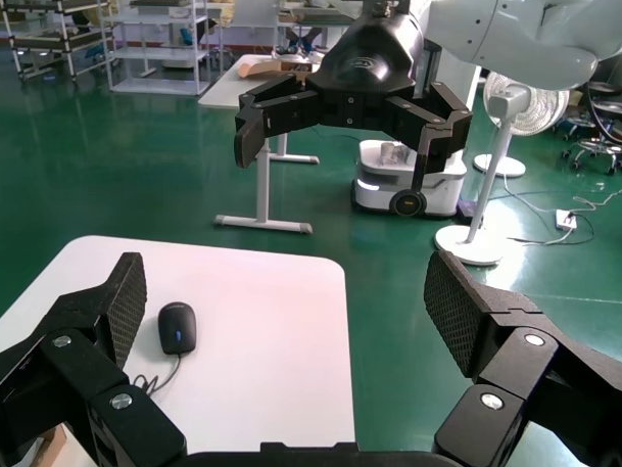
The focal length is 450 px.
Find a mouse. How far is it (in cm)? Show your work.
Position in the image: (177, 328)
Edge pixels: (175, 303), (180, 353)
Size in the image = sqrt((180 - 175)**2 + (353 - 303)**2) = 50 px
Actual size ~ 7.6 cm
Distance from the camera = focal length * actual size / size in the image = 450 * 7.6 / 50 = 68.4 cm
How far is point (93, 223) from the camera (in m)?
2.429
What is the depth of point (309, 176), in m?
2.964
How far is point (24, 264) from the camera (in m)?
2.118
